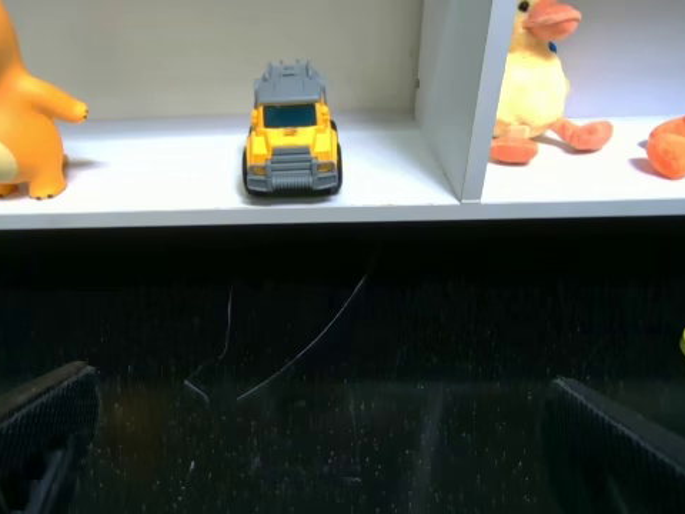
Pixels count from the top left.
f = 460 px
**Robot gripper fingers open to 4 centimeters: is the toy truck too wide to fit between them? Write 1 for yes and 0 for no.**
1

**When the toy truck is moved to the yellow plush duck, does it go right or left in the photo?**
right

